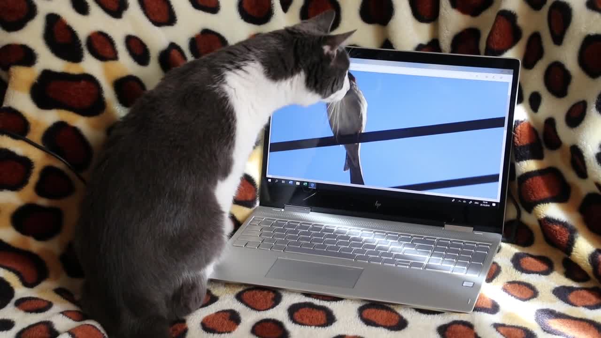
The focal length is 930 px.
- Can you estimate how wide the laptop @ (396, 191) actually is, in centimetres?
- Just about 35.9 centimetres.
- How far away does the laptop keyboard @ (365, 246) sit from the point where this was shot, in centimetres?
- About 130.8 centimetres.
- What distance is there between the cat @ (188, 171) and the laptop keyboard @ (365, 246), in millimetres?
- Estimated: 281 millimetres.
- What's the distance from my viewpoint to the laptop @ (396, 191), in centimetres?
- Its depth is about 136.1 centimetres.
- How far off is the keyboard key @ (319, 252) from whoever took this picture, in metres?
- About 1.296 metres.
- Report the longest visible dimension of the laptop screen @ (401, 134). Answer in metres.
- Roughly 0.345 metres at its longest.
